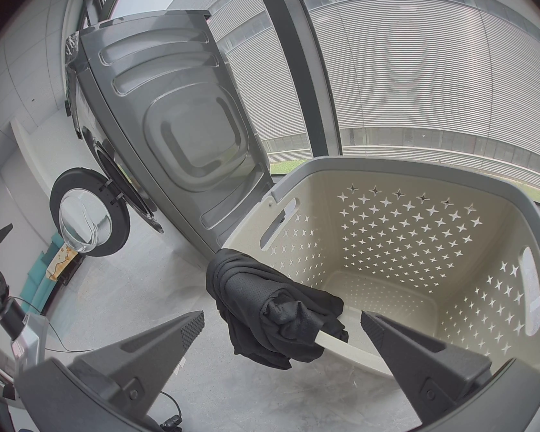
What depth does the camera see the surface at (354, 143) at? Approx. 63.0 centimeters
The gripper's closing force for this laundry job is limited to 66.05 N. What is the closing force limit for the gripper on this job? 66.05 N
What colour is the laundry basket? Cream or beige, with a grey rim
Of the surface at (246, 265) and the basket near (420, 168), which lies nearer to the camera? The surface at (246, 265)
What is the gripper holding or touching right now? The gripper is open and doesn't appear to be holding anything.
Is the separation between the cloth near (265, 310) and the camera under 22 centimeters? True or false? True
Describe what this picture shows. A dark piece of fabric hangs over the edge of a perforated laundry basket, with a grey front-loading laundry machine standing with its round door open beside large windows.
